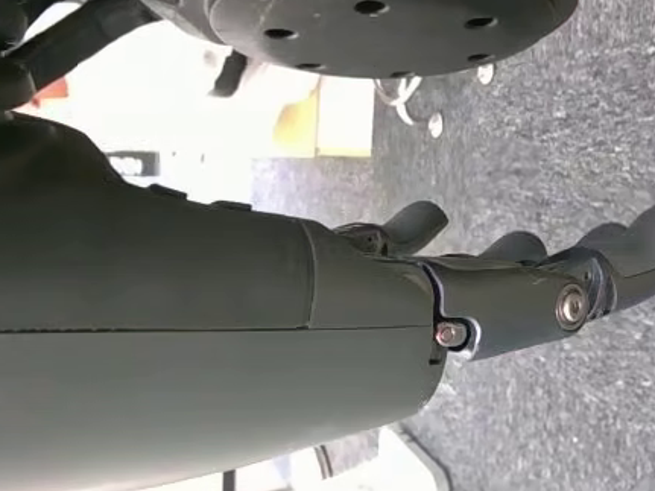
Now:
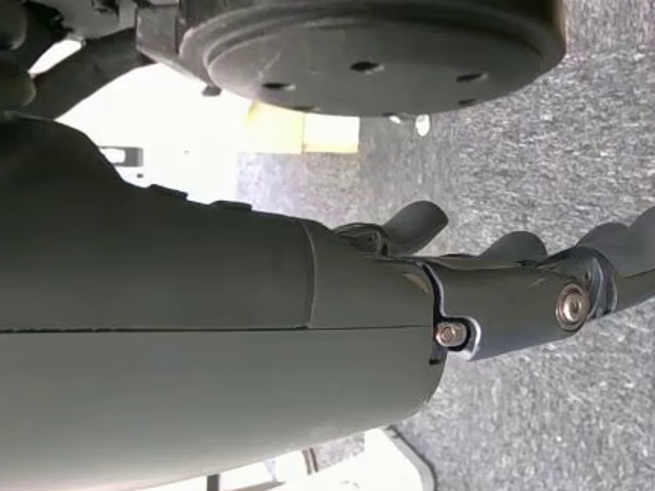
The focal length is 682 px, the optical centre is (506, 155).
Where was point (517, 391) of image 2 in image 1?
[532, 392]
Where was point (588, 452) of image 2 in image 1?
[606, 453]
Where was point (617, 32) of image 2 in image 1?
[630, 26]
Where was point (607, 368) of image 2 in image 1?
[624, 367]
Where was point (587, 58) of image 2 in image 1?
[600, 53]
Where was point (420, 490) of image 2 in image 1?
out of view
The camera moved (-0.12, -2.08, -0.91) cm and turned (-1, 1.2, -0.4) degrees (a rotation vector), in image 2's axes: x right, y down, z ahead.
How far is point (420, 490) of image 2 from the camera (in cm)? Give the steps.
Same point in image 1: out of view, so can't triangulate
Depth ~ 112.3 cm
